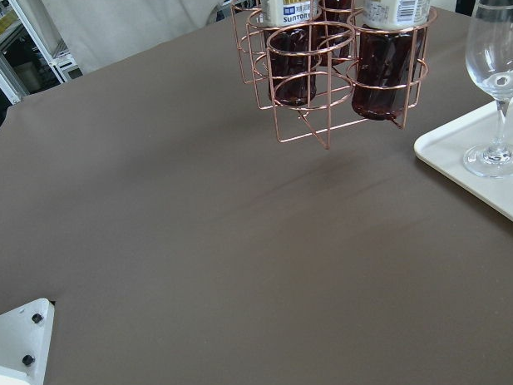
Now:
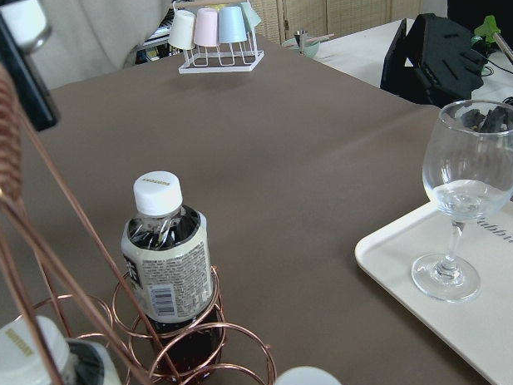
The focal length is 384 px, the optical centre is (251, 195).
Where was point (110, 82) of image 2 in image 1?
[197, 38]
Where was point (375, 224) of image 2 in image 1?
[435, 126]
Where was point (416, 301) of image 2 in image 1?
[466, 178]
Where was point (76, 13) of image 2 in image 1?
out of view
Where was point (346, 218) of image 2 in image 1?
[408, 123]
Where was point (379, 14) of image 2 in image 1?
out of view
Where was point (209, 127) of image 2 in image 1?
hidden
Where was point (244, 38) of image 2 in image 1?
out of view
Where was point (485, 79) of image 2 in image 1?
out of view
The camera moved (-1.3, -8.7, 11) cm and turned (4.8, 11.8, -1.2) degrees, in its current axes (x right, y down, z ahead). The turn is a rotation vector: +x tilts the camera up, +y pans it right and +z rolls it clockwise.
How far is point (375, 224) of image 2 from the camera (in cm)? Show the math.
In image 1: (435, 126)
Lens distortion: small
Corrected for the turn = (435, 126) rotated by (-4.8, -11.8, 1.2) degrees = (345, 165)
Parallax in y = 165 - 224 = -59 px
Pixels from centre = 165 - 195 = -30 px
Depth = (focal length * move down - pixels from centre * move ahead) / parallax = (384 * (-8.7) - (-30) * 11) / (-59) = (-3340.8 - (-330)) / (-59) = -3010.8 / (-59) = 51.0 cm
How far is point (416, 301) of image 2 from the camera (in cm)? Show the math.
In image 1: (466, 178)
Lens distortion: small
Corrected for the turn = (466, 178) rotated by (-4.8, -11.8, 1.2) degrees = (372, 214)
Parallax in y = 214 - 301 = -87 px
Pixels from centre = 214 - 195 = 19 px
Depth = (focal length * move down - pixels from centre * move ahead) / parallax = (384 * (-8.7) - 19 * 11) / (-87) = (-3340.8 - 209) / (-87) = -3549.8 / (-87) = 40.8 cm
